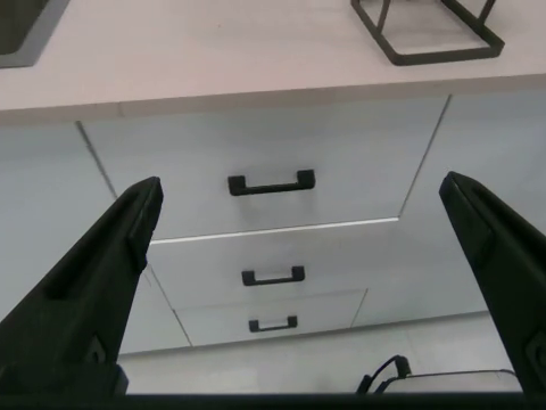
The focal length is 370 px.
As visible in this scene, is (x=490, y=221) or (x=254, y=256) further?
(x=254, y=256)

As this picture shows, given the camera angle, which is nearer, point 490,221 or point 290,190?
point 490,221

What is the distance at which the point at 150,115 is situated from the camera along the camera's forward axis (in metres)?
0.363

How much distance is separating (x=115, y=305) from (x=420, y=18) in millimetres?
458

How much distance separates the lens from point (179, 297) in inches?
25.36

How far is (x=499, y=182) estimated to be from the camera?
50.7 cm

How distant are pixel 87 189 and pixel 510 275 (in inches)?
17.38

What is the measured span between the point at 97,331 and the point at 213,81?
0.308m

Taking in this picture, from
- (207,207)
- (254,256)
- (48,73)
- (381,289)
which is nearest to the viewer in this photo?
(48,73)

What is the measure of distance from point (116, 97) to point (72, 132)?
6.9 cm

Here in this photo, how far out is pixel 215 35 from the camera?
1.369 ft

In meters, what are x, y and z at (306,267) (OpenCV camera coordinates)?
(0.055, 0.103, 0.614)

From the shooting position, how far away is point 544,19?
442 mm

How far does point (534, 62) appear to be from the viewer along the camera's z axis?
1.234ft

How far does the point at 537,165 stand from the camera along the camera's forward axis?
489mm

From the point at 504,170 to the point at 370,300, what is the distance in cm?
37.0

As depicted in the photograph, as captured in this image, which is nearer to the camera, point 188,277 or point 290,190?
point 290,190

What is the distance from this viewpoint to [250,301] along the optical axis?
68.3 cm

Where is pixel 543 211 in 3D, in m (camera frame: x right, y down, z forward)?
(0.424, 0.010, 0.580)

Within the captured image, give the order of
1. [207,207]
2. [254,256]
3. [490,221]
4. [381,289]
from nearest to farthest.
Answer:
[490,221] → [207,207] → [254,256] → [381,289]

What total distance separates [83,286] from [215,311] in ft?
2.104

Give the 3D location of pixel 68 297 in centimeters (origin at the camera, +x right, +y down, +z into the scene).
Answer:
(-4.4, 2.0, 8.2)

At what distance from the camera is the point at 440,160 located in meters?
0.458
